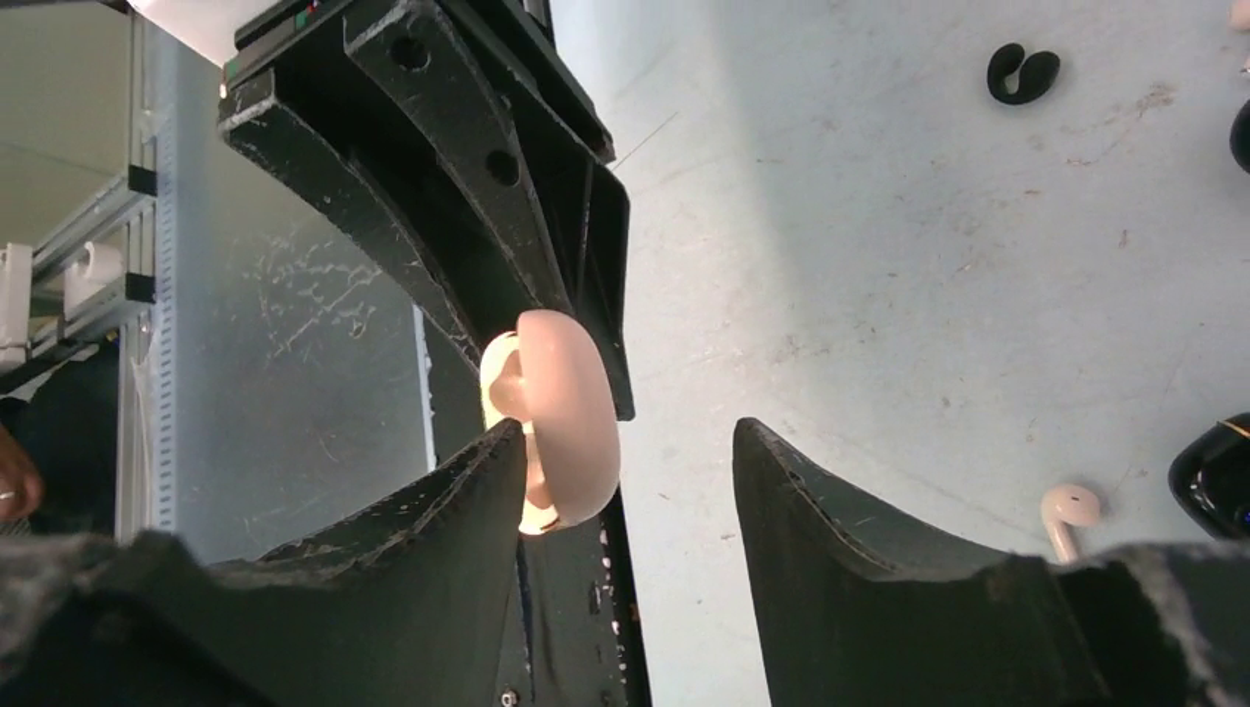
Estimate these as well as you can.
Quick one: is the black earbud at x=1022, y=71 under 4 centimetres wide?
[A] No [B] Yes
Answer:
B
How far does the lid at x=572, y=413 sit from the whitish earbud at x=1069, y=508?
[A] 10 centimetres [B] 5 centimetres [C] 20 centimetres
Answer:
C
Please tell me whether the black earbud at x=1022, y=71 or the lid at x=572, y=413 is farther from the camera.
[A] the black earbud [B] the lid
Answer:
A
